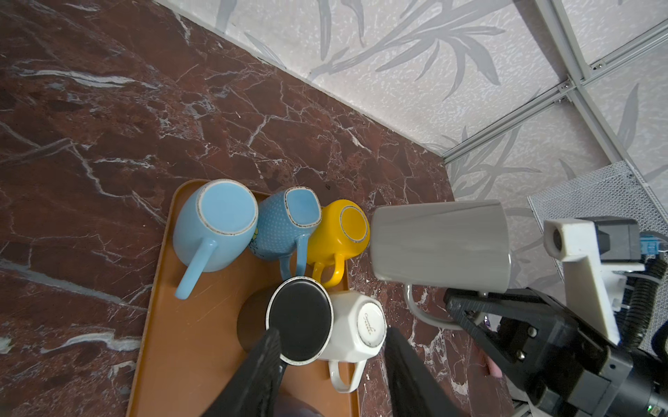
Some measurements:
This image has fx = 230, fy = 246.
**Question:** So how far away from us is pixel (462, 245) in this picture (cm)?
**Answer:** 19.8 centimetres

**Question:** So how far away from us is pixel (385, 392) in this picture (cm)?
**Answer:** 38.7 centimetres

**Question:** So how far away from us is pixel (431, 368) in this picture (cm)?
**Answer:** 46.6 centimetres

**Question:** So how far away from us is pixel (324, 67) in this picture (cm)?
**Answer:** 56.0 centimetres

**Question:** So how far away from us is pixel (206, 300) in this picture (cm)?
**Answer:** 28.3 centimetres

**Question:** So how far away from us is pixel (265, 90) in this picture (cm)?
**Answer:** 46.0 centimetres

